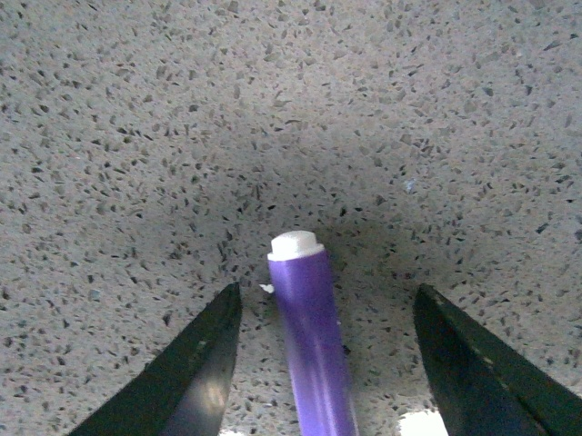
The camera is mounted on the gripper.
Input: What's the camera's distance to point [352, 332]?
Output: 10.3 cm.
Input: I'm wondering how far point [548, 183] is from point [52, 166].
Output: 14.2 cm.
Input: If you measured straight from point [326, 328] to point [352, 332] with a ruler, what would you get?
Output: 1.2 cm.
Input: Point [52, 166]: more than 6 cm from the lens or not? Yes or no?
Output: Yes.
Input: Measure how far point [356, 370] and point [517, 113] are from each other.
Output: 8.5 cm.
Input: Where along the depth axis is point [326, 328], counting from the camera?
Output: 9.4 cm.
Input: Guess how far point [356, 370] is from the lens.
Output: 10.3 cm.
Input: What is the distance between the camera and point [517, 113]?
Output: 10.0 cm.
